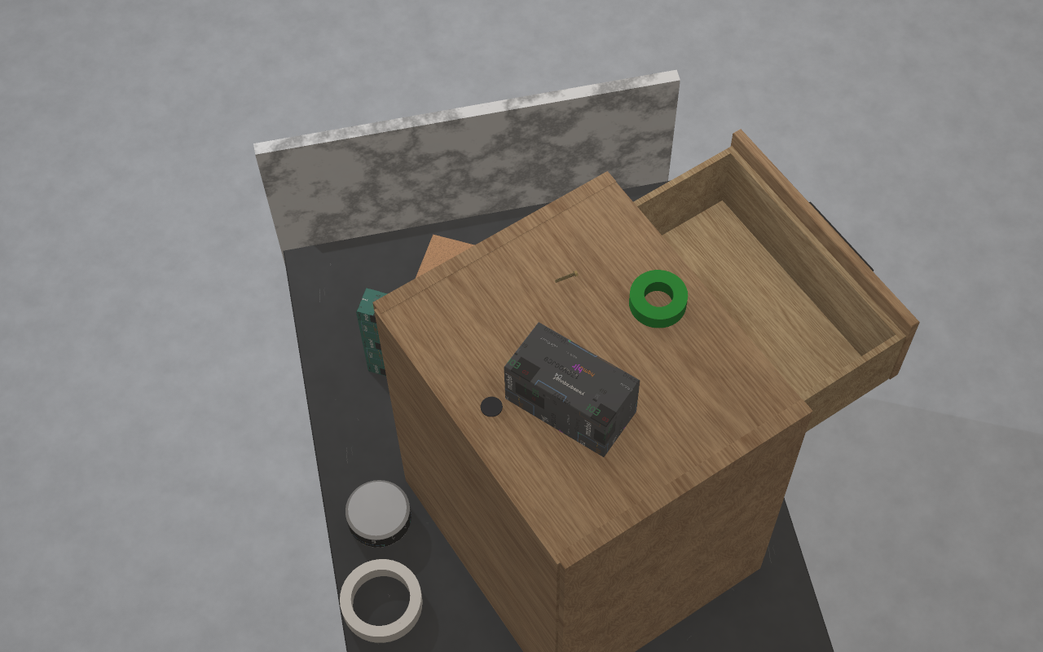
Looking at this photo, is the box near (571,389) or the can near (378,513) farther from where the picture was taken? Return JSON. Answer: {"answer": "can"}
Looking at this photo, is point (693,572) or point (42,490) farther from where the picture was taken? Return JSON. Answer: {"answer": "point (42,490)"}
Looking at this photo, is point (442,398) or point (894,579) farther from where the picture was taken? Return JSON. Answer: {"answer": "point (894,579)"}
Looking at this photo, is point (477,140) or point (803,525) farther from where the picture was taken? Return JSON. Answer: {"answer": "point (803,525)"}
Find the depth of point (797,526). (Unit: feet) Return JSON. Answer: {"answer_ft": 9.2}
